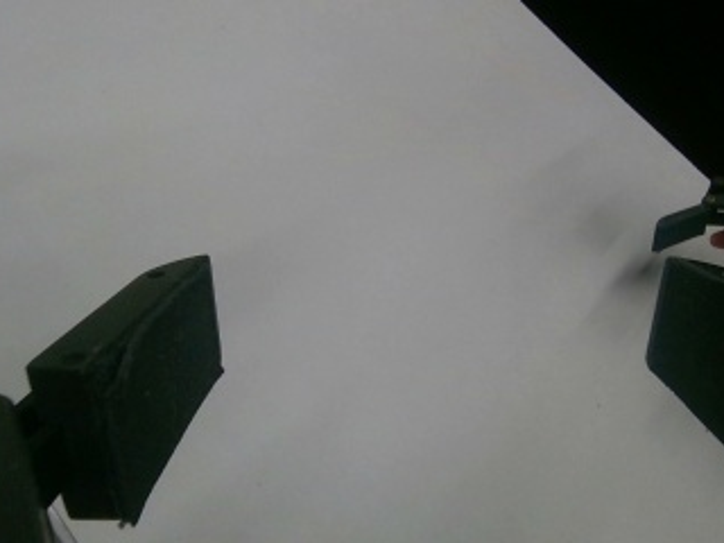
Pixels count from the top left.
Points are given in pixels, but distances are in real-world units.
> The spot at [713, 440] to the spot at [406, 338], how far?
approximately 22.2 cm
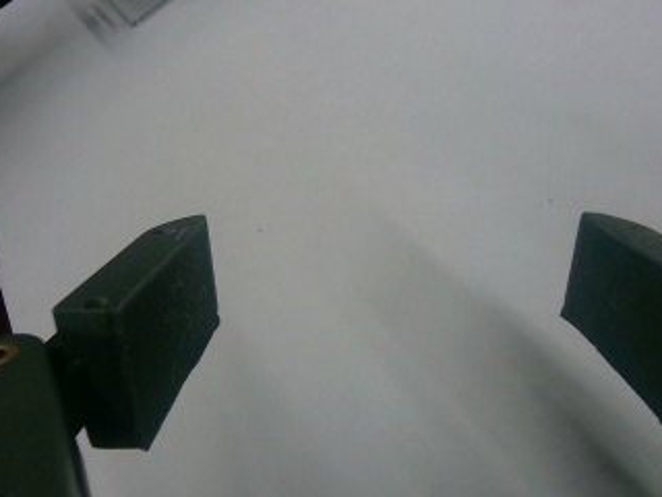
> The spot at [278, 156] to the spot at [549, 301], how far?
approximately 13.1 cm
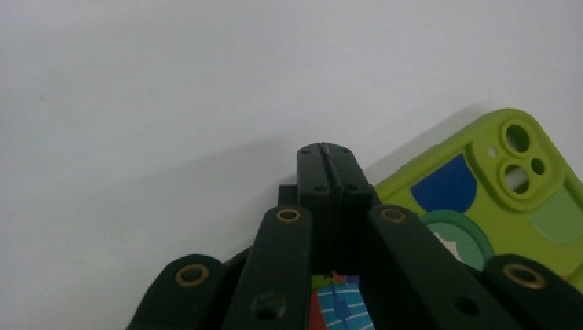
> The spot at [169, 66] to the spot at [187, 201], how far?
approximately 5.6 cm
